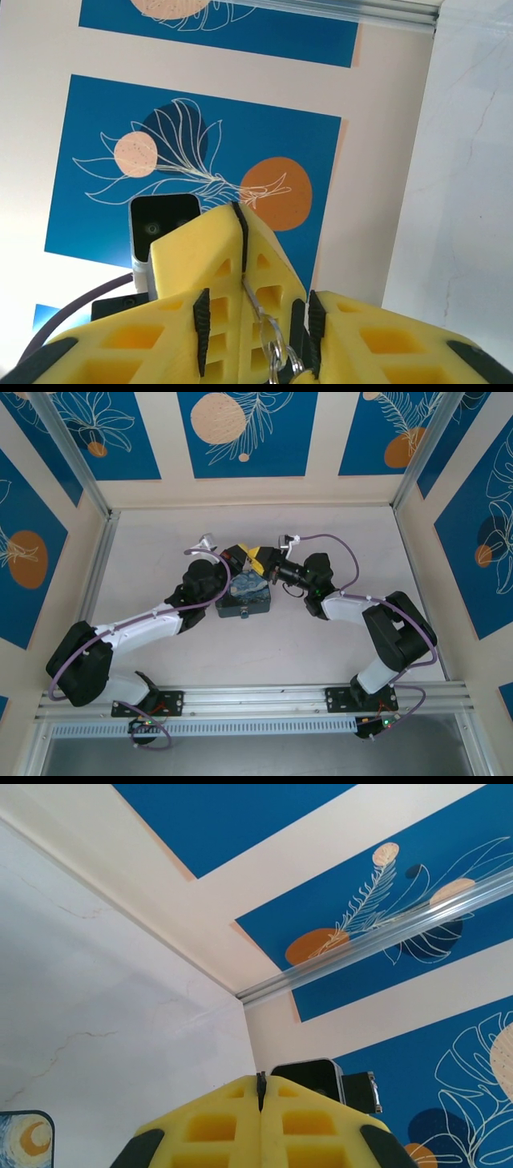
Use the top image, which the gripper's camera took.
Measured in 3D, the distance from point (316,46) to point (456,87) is 31.2 centimetres.
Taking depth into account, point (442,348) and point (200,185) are 66.4 centimetres apart.
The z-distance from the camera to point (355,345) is 6.4 centimetres.
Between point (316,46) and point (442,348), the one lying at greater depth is point (316,46).
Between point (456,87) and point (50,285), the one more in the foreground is point (456,87).
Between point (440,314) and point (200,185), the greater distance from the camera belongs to point (200,185).
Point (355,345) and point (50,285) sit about 85.1 centimetres from each other.
